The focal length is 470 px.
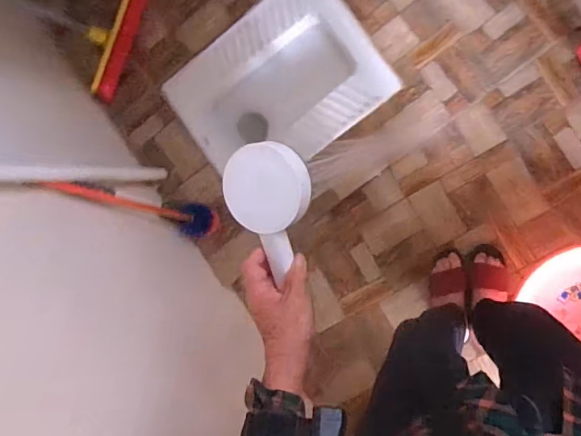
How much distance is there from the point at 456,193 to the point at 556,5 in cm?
51.8

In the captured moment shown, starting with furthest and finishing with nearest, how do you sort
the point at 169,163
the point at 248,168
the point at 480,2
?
the point at 169,163 → the point at 480,2 → the point at 248,168

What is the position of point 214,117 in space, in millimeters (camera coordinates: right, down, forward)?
(-193, -271, 1243)

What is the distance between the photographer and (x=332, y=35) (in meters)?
1.184

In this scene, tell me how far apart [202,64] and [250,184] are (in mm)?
847

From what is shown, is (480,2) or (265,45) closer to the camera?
(480,2)

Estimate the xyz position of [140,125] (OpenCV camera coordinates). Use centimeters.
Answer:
(-40.3, -26.2, 132.2)

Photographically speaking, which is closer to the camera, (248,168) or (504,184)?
(248,168)

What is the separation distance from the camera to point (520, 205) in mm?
1111

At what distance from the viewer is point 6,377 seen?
31.77 inches

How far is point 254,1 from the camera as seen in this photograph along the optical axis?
1.233 metres

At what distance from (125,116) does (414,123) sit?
780 mm

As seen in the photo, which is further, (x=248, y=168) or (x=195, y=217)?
(x=195, y=217)

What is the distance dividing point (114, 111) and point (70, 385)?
718 millimetres

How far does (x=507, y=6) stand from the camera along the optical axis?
1.054 metres

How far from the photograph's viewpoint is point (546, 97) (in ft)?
3.540

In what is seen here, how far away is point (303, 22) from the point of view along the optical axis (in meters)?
1.200

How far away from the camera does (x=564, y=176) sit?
109.6cm

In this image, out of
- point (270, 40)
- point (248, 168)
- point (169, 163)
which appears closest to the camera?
point (248, 168)

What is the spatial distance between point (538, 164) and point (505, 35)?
0.334 metres

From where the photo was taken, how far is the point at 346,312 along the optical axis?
1.278m

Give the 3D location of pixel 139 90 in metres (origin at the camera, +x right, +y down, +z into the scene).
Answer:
(-0.404, -0.355, 1.308)

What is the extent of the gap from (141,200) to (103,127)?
24.9 cm
